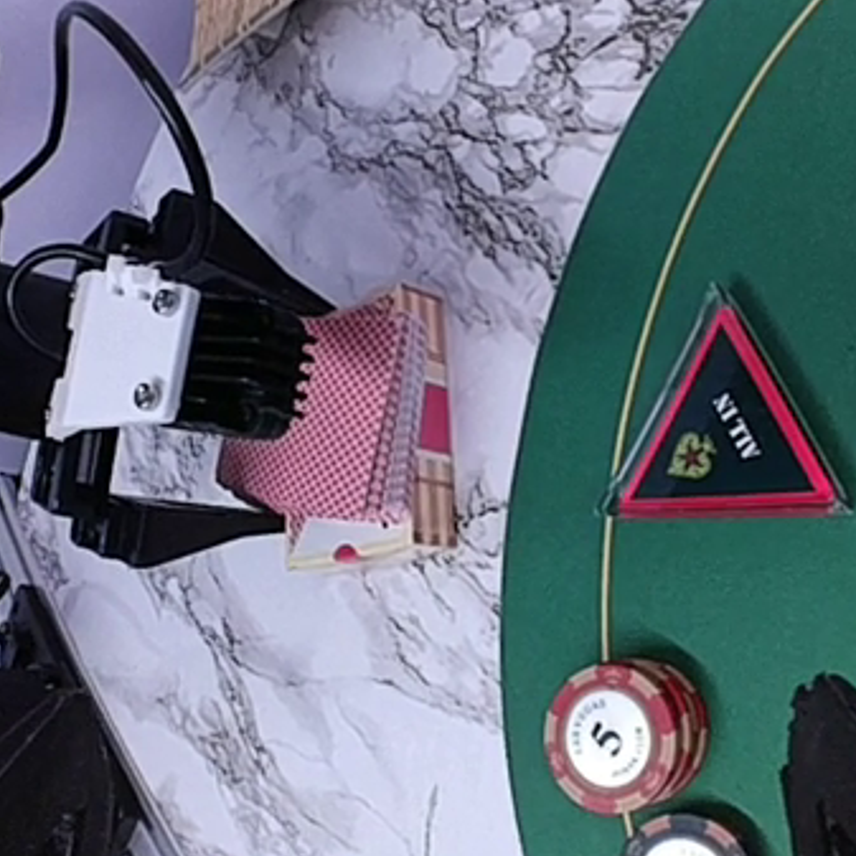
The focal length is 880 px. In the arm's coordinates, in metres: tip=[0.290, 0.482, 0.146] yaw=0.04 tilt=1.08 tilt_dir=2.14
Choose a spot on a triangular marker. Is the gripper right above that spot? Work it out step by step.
Triangular marker: pixel (725, 448)
Going straight down, the gripper lands at: (825, 682)
Error right in the picture: about -0.019 m
Error up in the picture: about 0.062 m
Picture right, in the arm's axes = (cos(yaw), sin(yaw)) = (cos(0.04), sin(0.04)) = (0.999, 0.040)
Picture up, in the arm's axes = (-sin(yaw), cos(yaw)) = (-0.040, 0.999)
Move = error right * picture right + error up * picture up = -0.019 * (0.999, 0.040) + 0.062 * (-0.040, 0.999) = (-0.021, 0.061) m
Goal = tip + move = (0.290, 0.482) + (-0.021, 0.061) = (0.269, 0.543) m
Distance to move = sqrt((-0.021)^2 + 0.061^2) = 0.065 m
Lined up (within 0.02 m)? 0.065 >= 0.02, so no
